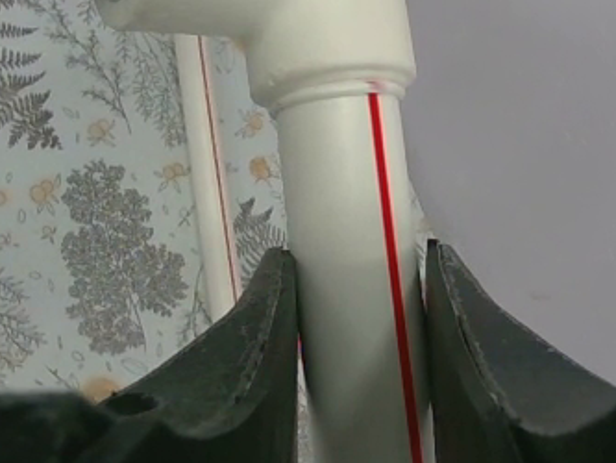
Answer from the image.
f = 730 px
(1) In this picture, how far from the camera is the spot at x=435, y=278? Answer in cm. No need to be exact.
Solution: Approximately 12 cm.
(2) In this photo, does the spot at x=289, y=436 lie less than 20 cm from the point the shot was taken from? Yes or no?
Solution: Yes.
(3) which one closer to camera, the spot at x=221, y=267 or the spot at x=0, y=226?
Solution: The spot at x=0, y=226.
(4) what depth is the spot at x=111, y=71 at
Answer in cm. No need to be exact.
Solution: Approximately 53 cm.
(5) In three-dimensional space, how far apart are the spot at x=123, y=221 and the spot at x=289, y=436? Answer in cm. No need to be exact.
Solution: Approximately 44 cm.
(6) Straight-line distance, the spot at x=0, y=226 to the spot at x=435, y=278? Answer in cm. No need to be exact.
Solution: Approximately 41 cm.
